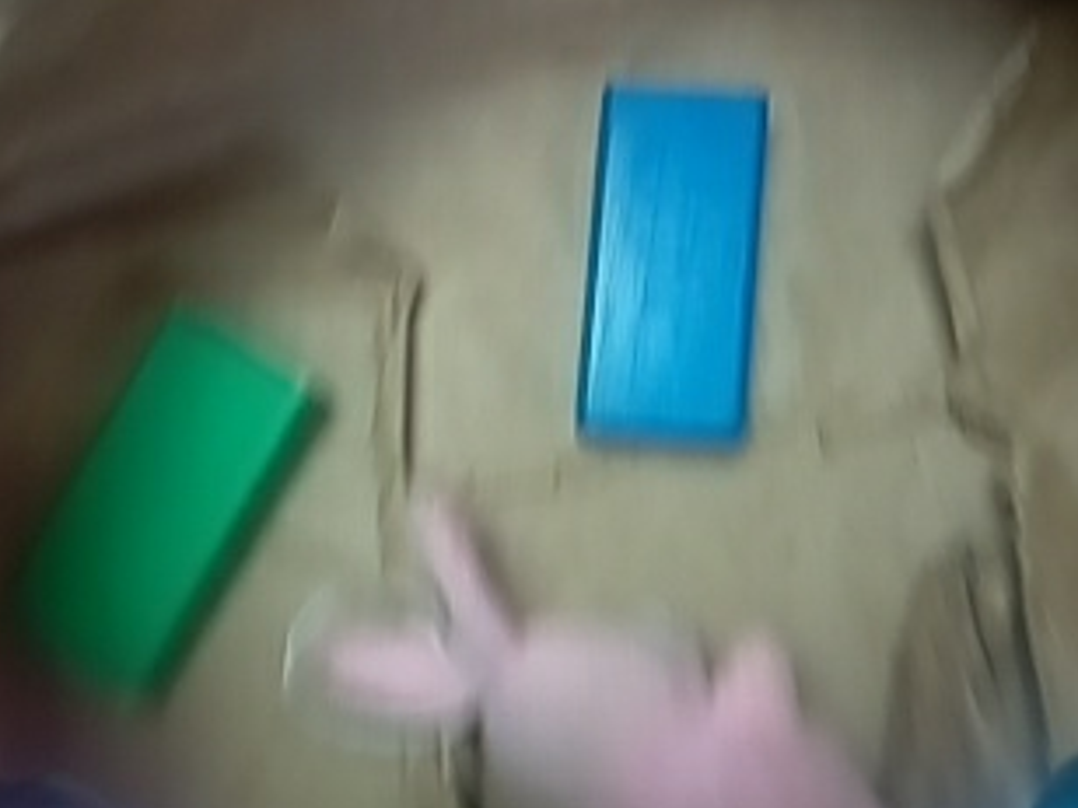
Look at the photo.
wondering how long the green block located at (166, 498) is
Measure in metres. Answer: 0.068 m
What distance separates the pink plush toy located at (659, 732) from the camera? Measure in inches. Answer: 7.2 in
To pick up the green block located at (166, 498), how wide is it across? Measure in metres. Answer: 0.032 m
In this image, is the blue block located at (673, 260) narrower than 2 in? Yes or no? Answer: yes
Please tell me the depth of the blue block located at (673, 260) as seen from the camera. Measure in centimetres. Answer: 20.3 cm
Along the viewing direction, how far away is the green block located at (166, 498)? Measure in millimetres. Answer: 202 mm
